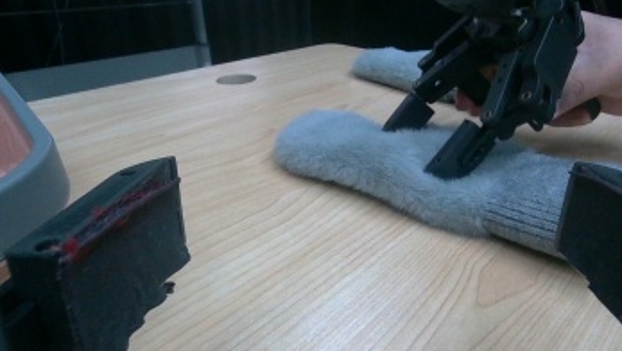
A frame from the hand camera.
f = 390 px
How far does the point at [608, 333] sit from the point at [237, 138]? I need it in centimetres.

27.0 centimetres

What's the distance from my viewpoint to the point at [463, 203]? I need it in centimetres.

20.3 centimetres

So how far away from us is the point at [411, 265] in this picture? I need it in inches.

7.4 inches

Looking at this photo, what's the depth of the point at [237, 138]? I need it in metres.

0.328 metres

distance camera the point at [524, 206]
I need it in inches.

7.2 inches

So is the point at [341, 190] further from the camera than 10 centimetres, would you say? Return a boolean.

True

